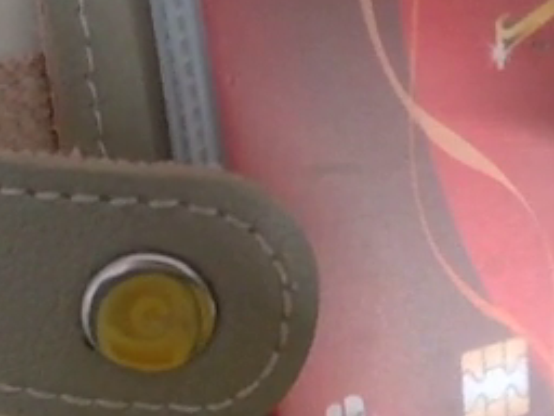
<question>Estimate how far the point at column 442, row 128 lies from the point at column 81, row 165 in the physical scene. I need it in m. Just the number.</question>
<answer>0.04</answer>
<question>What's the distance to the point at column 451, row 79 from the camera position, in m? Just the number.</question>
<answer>0.08</answer>
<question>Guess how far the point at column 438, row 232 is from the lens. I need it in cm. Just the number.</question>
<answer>9</answer>
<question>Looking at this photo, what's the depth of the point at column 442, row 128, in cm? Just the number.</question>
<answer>9</answer>
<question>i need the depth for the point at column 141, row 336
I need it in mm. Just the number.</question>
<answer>65</answer>
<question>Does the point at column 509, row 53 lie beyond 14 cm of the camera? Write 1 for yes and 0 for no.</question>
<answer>0</answer>
